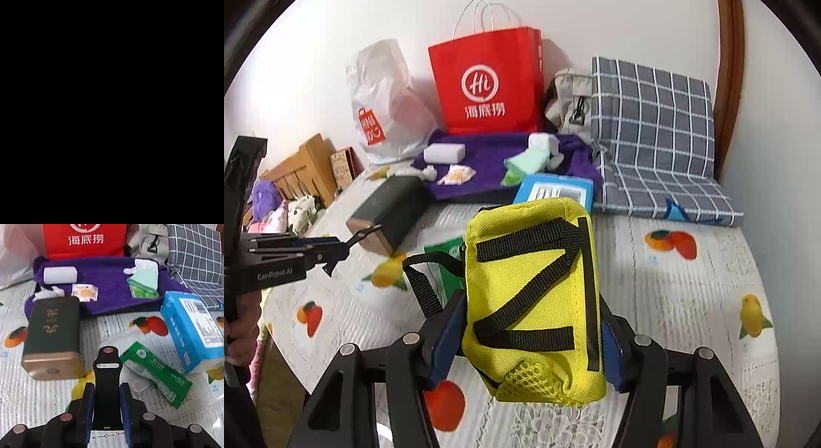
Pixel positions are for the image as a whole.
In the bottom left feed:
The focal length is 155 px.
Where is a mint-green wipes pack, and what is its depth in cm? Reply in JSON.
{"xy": [143, 281], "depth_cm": 32.6}
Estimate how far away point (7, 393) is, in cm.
20.4
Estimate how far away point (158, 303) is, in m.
0.301
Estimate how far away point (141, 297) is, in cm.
31.1
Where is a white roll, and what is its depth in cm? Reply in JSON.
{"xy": [59, 275], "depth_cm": 32.7}
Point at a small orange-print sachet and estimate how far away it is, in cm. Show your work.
Location: (84, 292)
Edge pixels: (71, 292), (98, 293)
Size in the image = √((98 − 71)² + (293 − 292)²) = 27 px
Real size ≈ 6.1 cm
Depth = focal length × real size ÷ size in the image = 155 × 6.1 ÷ 27 = 35.0 cm
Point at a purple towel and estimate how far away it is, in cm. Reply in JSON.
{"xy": [104, 284], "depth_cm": 36.5}
